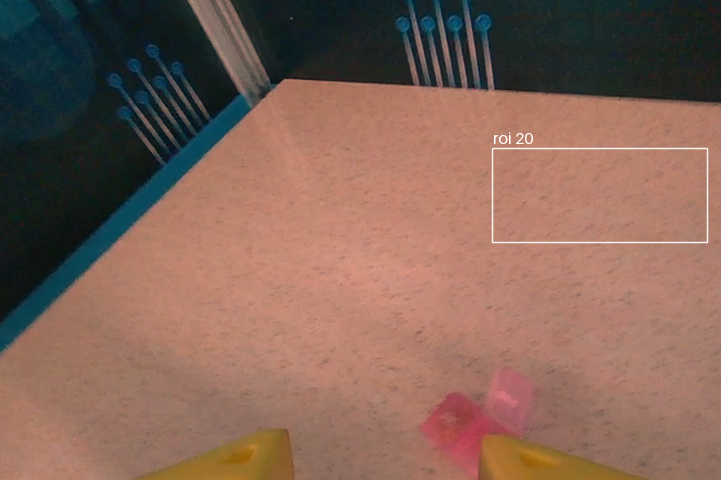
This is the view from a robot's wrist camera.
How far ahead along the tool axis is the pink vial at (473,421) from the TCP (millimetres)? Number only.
198
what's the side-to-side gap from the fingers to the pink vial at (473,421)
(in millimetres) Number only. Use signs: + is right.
+61
